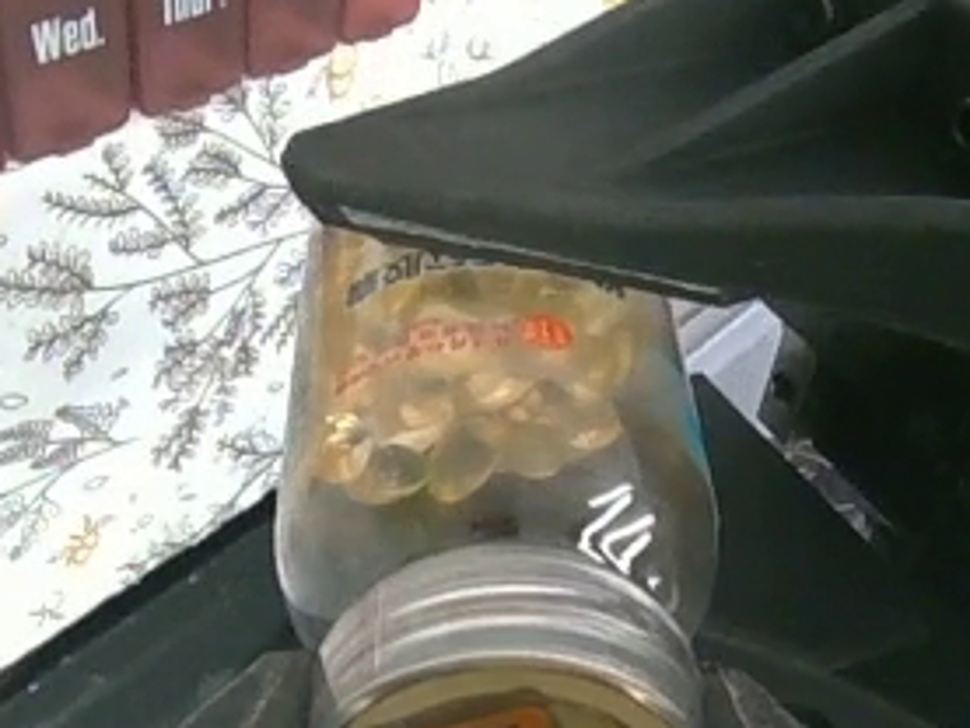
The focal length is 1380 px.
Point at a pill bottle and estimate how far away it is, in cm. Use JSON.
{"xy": [495, 523], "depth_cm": 13.8}
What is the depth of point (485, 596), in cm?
12.8
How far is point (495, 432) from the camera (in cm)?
14.3
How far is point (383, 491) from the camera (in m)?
0.143
